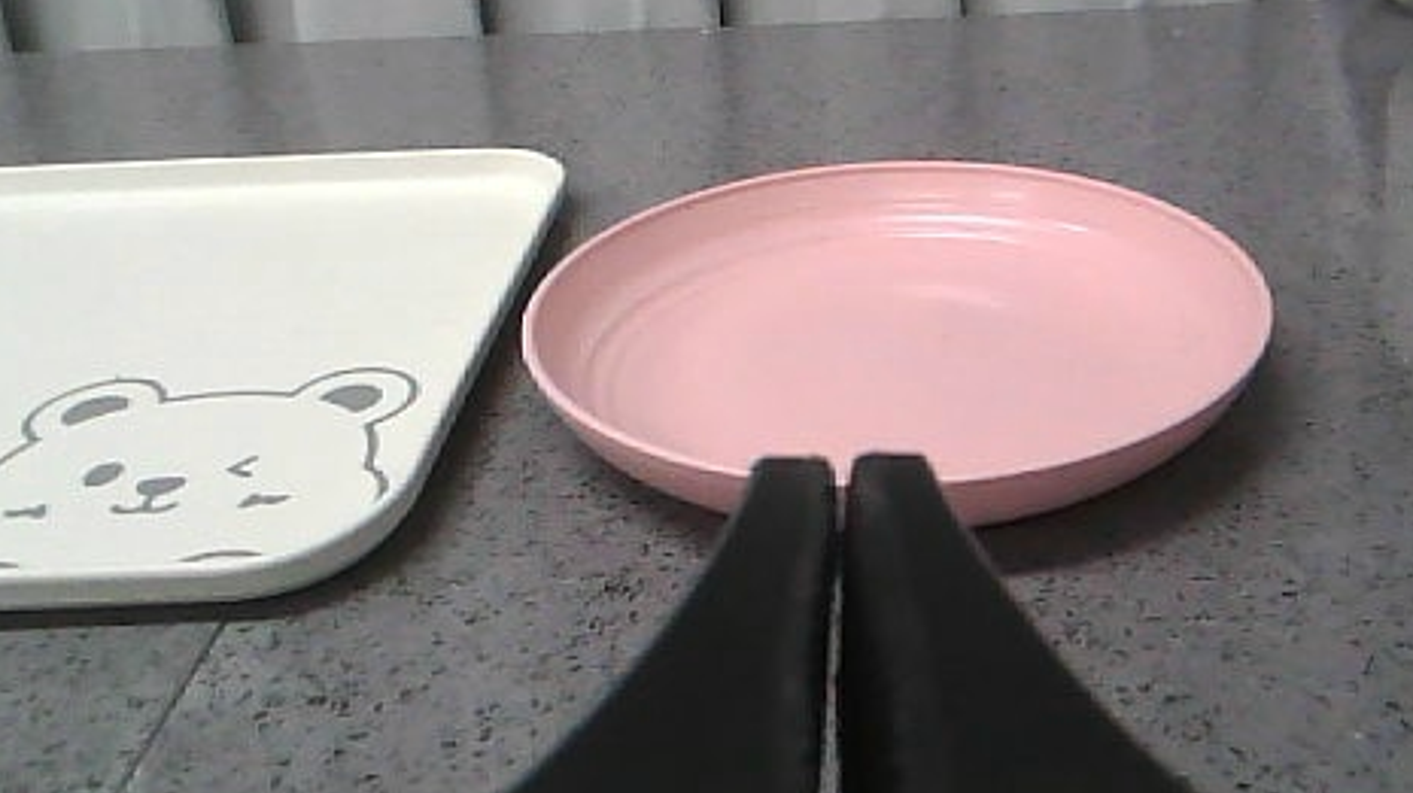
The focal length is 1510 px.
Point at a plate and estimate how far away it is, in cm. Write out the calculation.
Pixel: (1016, 326)
Edges: (524, 316), (1255, 360)
Span in the image = sqrt((1255 - 524)^2 + (360 - 316)^2) = 732 px
True span ≈ 18.9 cm
Depth = focal length * true span / span in the image = 1510 * 18.9 / 732 = 39.0 cm
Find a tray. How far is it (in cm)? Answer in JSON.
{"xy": [171, 381], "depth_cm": 42.9}
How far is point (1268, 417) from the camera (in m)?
0.393
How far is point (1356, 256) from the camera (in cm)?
48.7
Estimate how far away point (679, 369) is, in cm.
41.7
